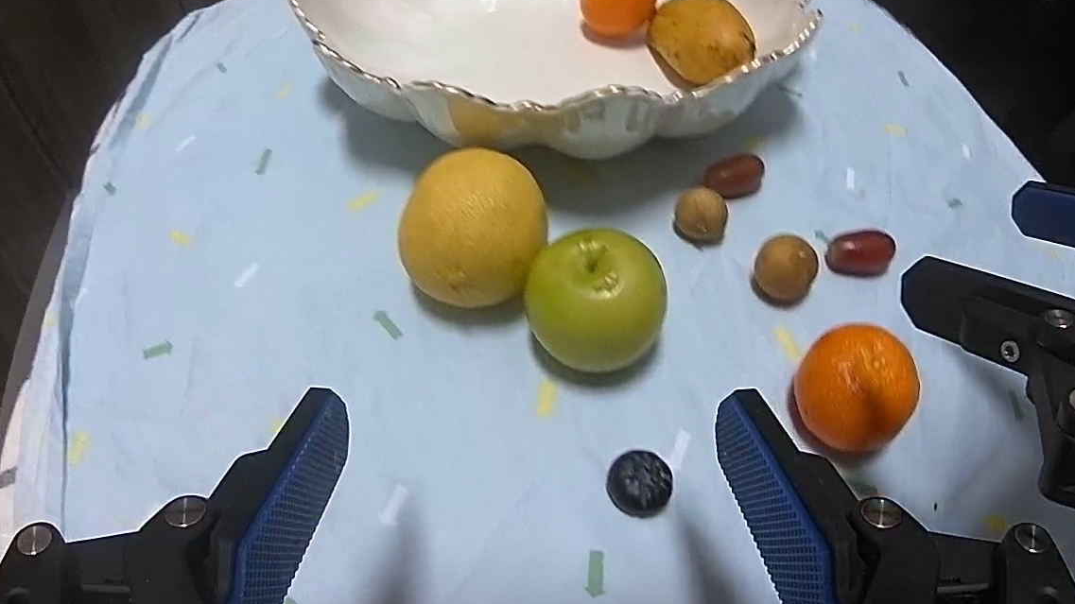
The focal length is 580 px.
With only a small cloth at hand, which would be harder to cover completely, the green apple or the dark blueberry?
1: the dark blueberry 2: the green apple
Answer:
2
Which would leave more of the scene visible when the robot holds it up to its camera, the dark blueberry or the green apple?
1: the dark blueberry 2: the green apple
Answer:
1
